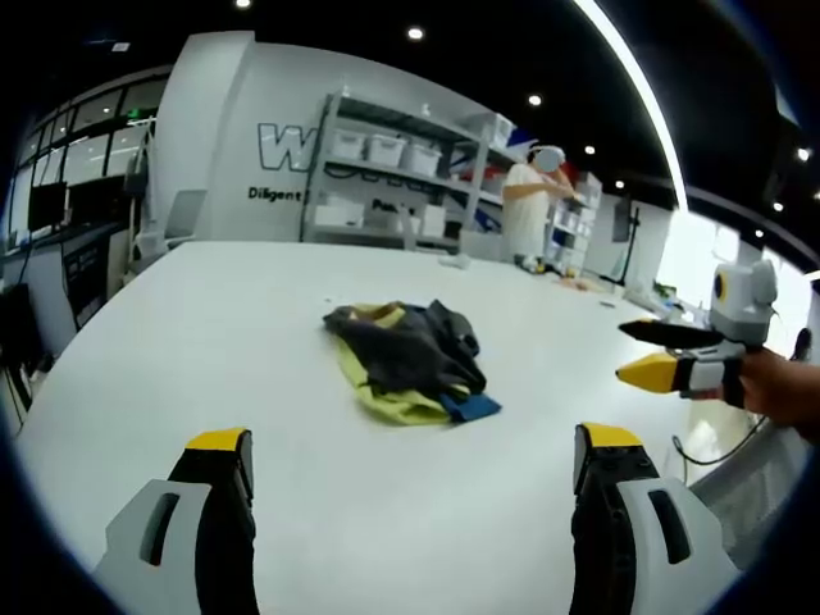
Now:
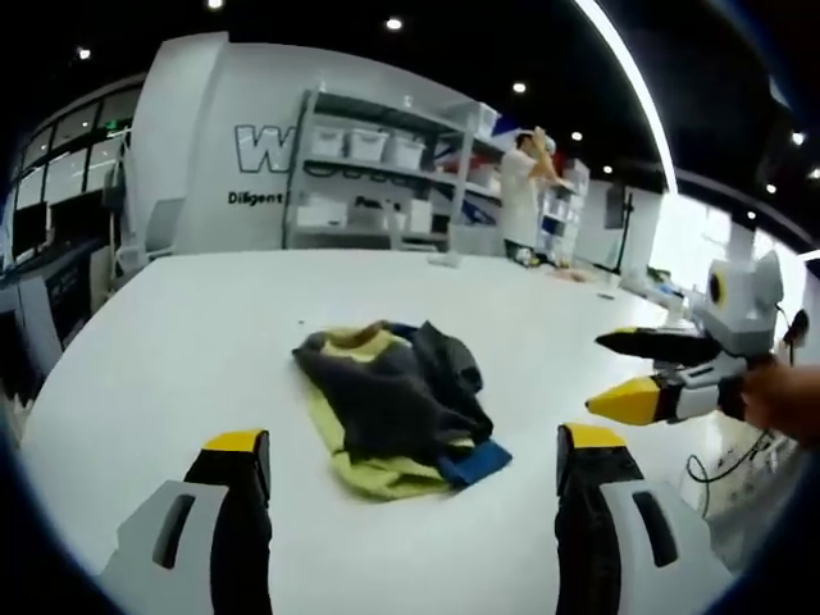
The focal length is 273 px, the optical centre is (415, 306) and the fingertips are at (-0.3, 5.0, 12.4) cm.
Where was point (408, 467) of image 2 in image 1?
[417, 399]
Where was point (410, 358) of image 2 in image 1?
[423, 322]
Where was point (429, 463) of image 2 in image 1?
[434, 397]
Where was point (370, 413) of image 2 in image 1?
[388, 358]
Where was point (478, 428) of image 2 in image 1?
[474, 381]
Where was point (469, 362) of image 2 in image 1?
[469, 331]
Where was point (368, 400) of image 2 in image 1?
[387, 349]
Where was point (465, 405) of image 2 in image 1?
[464, 361]
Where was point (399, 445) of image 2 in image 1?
[410, 382]
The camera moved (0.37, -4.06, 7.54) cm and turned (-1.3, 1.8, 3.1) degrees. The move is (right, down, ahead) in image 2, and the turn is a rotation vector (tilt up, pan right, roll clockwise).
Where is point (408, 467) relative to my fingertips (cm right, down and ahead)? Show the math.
In image 1: (417, 399)
Lens distortion: too large to triangulate
Depth by eye ≈ 18.9 cm
Right of the camera ≈ -0.6 cm
Down from the camera ≈ 12.6 cm
Offset = (right, down, depth) − fingertips = (-0.6, 12.6, 18.9) − (-0.3, 5.0, 12.4) = (-0.3, 7.6, 6.5) cm
Between the fingers? no
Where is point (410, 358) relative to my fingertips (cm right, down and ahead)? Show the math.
In image 1: (423, 322)
Lens distortion: small
With the camera's turn undone = (423, 322) rotated by (1.3, -1.8, -3.1) degrees = (415, 316)
Disparity in y = 316 − 358 = -42 px
Pixels from centre = 316 − 306 = 10 px
Depth = (focal length × move down − pixels from centre × move ahead) / disparity = (273 × (-4.06) − 10 × 7.54) / (-42) = (-1108.38 − 75.4) / (-42) = -1183.78 / (-42) = 28.2 cm
Right of the camera = (x − centre x) × depth / focal length = (410 − 415) × 28.2 / 273 = -0.5 cm
Down from the camera = (y − centre y) × depth / focal length = (358 − 306) × 28.2 / 273 = 5.4 cm
Offset = (right, down, depth) − fingertips = (-0.5, 5.4, 28.2) − (-0.3, 5.0, 12.4) = (-0.2, 0.4, 15.8) cm
Between the fingers? no
